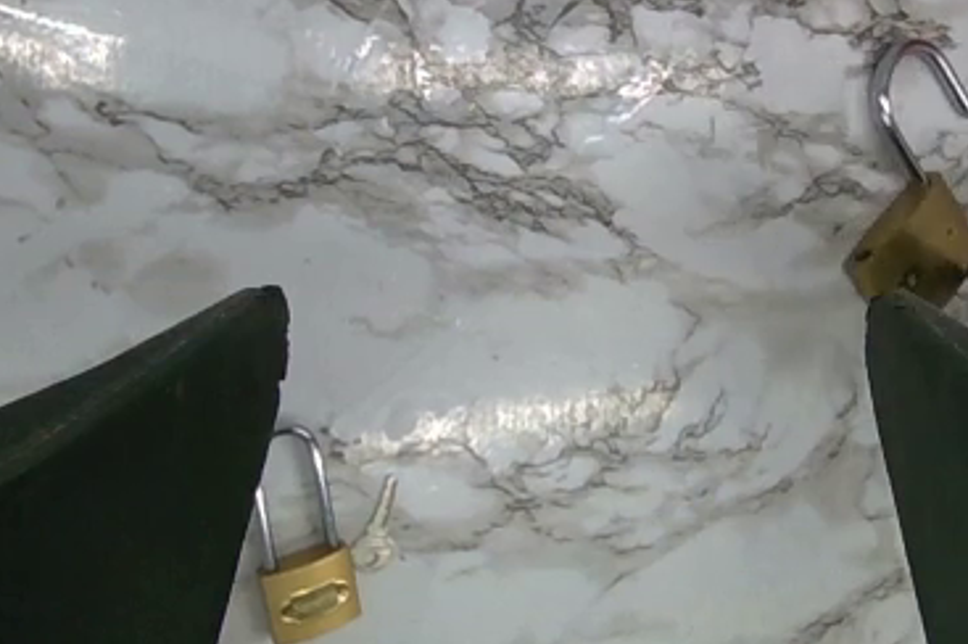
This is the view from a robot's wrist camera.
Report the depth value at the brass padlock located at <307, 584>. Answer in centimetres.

around 34.2 cm

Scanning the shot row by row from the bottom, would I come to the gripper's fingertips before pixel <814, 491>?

no

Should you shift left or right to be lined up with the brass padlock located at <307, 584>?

left

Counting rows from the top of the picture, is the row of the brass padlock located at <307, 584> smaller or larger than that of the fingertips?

larger

